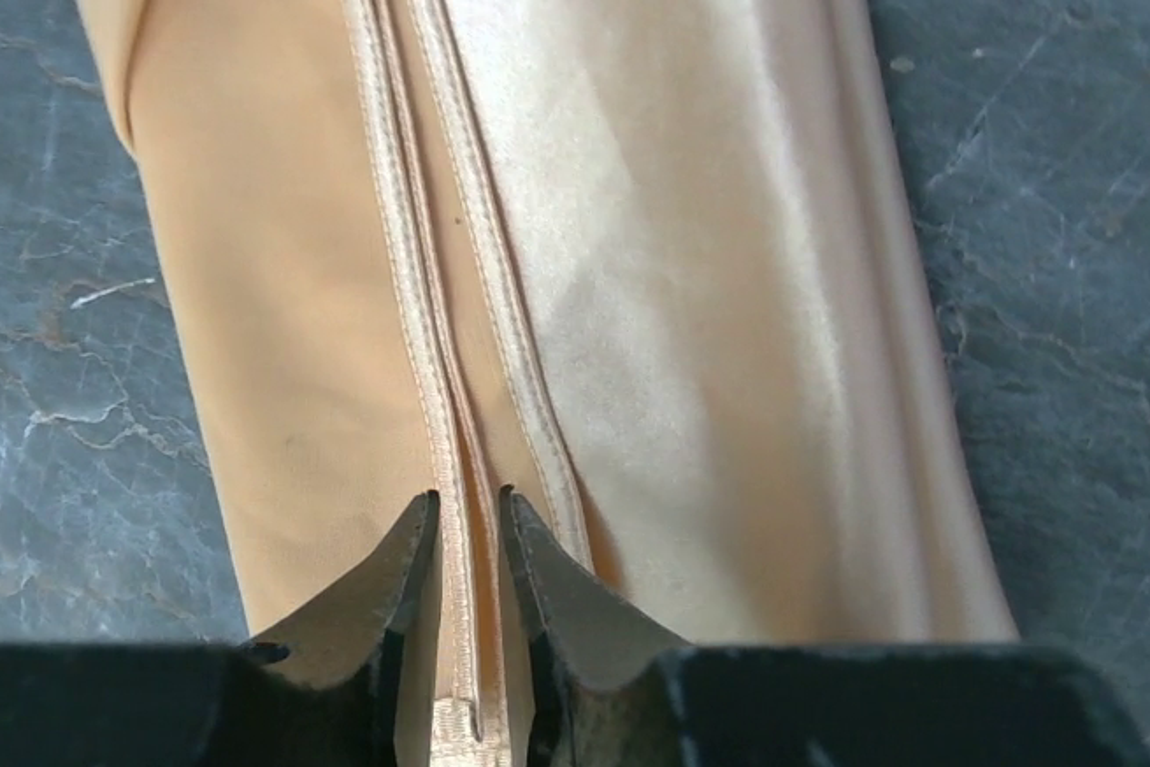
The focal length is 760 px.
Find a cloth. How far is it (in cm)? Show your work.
Pixel: (529, 218)
Edge pixels: (198, 419), (909, 223)
Size in the image = sqrt((909 - 198)^2 + (419 - 223)^2) = 738 px
True size ≈ 16.1 cm
Distance = focal length * true size / size in the image = 760 * 16.1 / 738 = 16.6 cm
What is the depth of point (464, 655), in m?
0.17
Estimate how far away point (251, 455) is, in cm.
18.6
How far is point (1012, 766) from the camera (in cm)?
3.1
